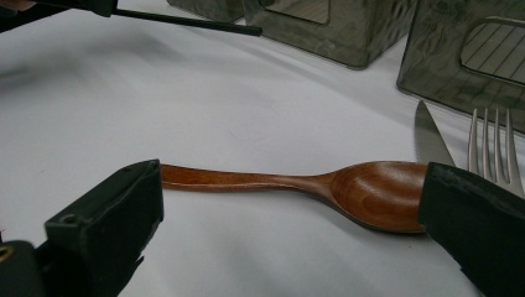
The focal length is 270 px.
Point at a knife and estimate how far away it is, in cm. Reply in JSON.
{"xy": [429, 137], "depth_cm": 16.8}
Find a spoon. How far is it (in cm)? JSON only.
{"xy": [297, 186], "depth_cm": 15.0}
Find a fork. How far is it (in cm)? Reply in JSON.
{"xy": [497, 171], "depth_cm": 14.6}
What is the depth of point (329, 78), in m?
0.225
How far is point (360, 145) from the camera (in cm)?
17.4
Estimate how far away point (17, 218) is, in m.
0.176
